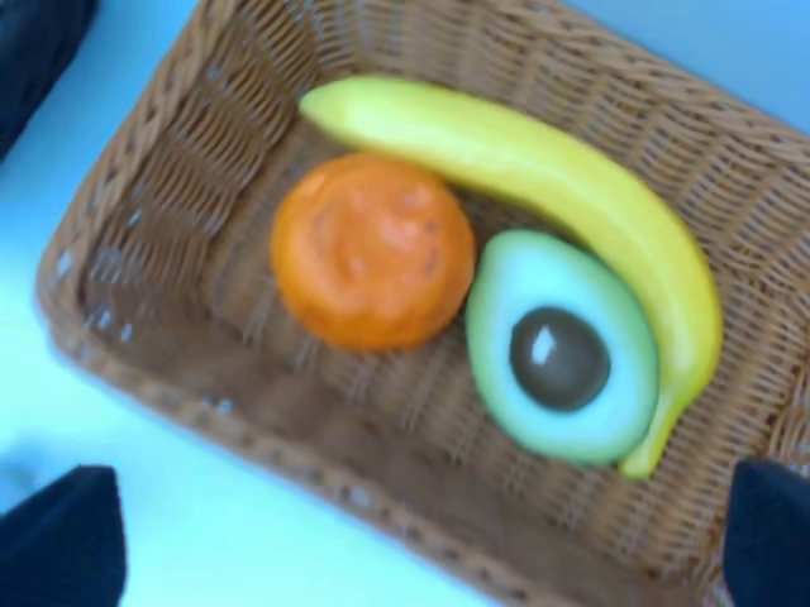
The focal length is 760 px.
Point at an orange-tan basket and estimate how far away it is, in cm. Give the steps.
Location: (153, 201)
Edge pixels: (344, 509), (610, 33)
Apparent size = sqrt((610 - 344)**2 + (509 - 33)**2) = 545 px
Physical size ~ 18.7 cm
Depth = focal length * physical size / apparent size = 760 * 18.7 / 545 = 26.1 cm
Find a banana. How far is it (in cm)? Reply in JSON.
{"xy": [532, 158], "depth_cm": 27.7}
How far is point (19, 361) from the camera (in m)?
0.310
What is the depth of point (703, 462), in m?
0.309
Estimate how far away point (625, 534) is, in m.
0.304
